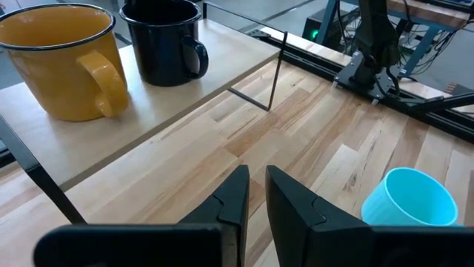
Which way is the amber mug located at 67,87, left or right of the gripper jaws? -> left
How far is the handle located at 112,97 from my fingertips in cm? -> 20.2
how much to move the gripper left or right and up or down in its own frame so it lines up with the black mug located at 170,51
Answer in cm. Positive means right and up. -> [-9.9, 5.2]
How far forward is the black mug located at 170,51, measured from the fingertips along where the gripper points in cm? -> 23.1
